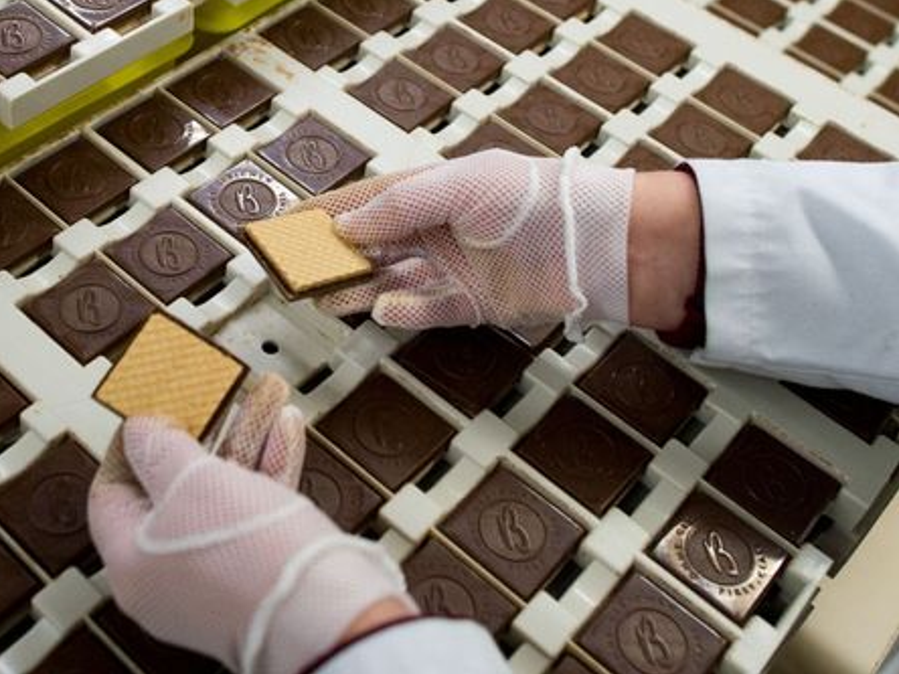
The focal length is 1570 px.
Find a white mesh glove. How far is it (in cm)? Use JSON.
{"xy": [491, 243], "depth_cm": 72.5}
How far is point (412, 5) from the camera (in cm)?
92.2
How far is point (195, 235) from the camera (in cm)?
77.0
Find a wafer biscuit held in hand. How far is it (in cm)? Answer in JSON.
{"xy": [306, 254], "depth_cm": 71.6}
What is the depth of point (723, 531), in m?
0.710
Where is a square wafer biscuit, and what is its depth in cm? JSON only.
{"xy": [171, 377], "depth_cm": 65.7}
